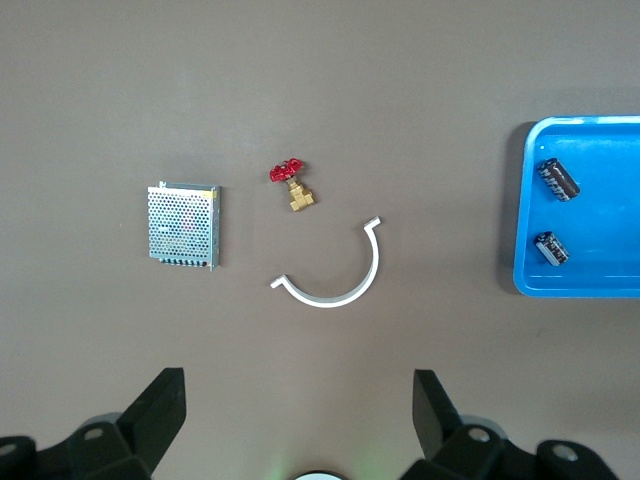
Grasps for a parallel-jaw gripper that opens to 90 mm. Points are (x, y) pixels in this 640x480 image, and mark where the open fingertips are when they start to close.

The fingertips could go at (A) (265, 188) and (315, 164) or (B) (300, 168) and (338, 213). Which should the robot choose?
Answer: A

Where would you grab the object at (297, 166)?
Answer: [[281, 193], [308, 178]]

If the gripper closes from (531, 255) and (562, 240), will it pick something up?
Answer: Yes

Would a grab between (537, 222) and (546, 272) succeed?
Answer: Yes

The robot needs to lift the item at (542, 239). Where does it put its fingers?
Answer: [[532, 257], [560, 237]]

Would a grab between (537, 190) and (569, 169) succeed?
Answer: Yes

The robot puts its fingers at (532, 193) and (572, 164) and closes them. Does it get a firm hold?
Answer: Yes

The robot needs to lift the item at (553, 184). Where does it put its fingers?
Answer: [[533, 185], [572, 173]]

